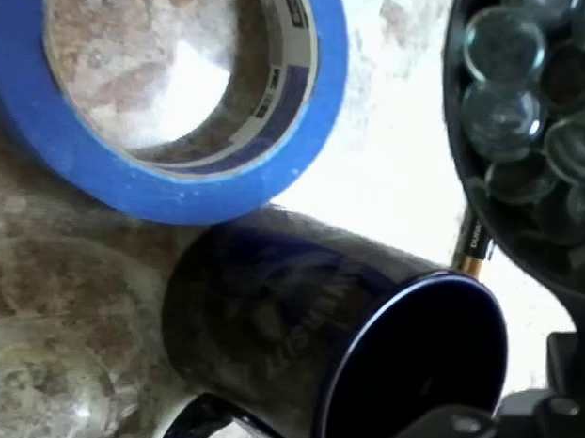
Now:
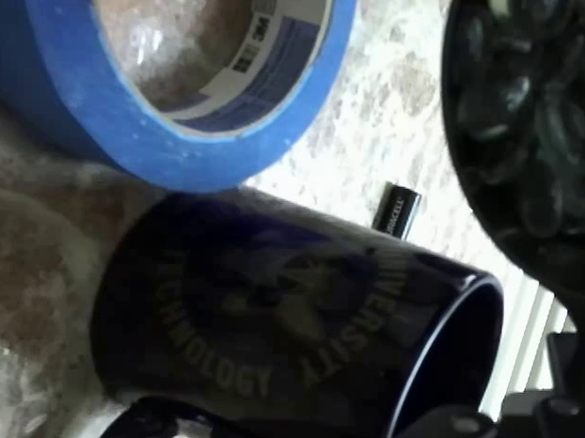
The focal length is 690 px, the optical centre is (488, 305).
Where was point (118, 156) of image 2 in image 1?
[117, 204]
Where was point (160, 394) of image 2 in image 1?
[206, 387]
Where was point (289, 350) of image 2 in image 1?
[260, 349]
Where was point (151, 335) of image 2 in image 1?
[189, 340]
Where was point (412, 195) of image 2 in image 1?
hidden
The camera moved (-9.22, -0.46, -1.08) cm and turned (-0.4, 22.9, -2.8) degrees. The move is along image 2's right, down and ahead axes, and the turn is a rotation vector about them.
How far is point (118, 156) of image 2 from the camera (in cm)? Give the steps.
Match in image 1: (117, 204)
Lens distortion: small
Corrected for the turn = (117, 204) rotated by (0.4, -22.9, 2.8) degrees = (-361, 123)
Shift in x = -361 − 118 = -479 px
Pixels from centre = -361 − 488 = -849 px
Depth = (focal length × move right − pixels from centre × move ahead) ÷ shift = (690 × (-9.22) − (-849) × (-1.08)) ÷ (-479) = (-6361.8 − 916.92) ÷ (-479) = -7278.72 ÷ (-479) = 15.2 cm
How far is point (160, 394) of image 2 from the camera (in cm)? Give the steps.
Match in image 1: (206, 387)
Lens distortion: small
Corrected for the turn = (206, 387) rotated by (0.4, -22.9, 2.8) degrees = (-210, 381)
Shift in x = -210 − 160 = -370 px
Pixels from centre = -210 − 488 = -698 px
Depth = (focal length × move right − pixels from centre × move ahead) ÷ shift = (690 × (-9.22) − (-698) × (-1.08)) ÷ (-370) = (-6361.8 − 753.84) ÷ (-370) = -7115.64 ÷ (-370) = 19.2 cm
